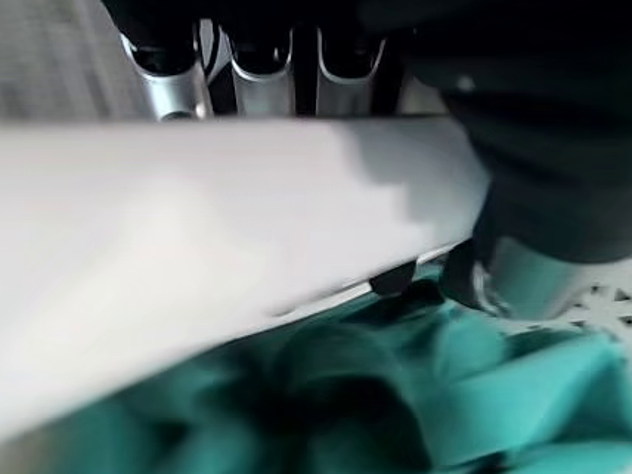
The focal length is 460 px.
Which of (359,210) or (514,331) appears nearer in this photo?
(359,210)

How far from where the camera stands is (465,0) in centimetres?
5.4

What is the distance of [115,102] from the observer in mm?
710

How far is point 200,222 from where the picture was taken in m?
0.069

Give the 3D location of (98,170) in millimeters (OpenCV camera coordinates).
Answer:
(-29, -9, 61)

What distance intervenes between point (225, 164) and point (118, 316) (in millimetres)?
27

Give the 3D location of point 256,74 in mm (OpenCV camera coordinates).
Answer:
(-14, -38, 107)

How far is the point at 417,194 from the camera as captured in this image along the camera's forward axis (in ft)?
0.289

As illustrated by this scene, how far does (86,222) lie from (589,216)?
0.240ft

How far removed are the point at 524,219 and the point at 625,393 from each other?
0.088 metres

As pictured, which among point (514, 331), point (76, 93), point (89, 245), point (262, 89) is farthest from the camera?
point (76, 93)

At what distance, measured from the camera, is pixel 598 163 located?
6.1 centimetres

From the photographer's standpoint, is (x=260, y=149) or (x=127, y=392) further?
(x=127, y=392)

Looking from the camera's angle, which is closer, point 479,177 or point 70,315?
point 70,315

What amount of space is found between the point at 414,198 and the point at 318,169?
21 mm

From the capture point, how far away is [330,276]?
8.6cm

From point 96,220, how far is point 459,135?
68mm

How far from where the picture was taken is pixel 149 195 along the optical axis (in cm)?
6.5

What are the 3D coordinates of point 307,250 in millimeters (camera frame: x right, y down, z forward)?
(-1, 2, 81)

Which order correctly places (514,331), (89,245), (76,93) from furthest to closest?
1. (76,93)
2. (514,331)
3. (89,245)

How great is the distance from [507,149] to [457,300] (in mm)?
56

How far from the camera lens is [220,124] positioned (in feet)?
0.237

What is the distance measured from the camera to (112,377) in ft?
0.224
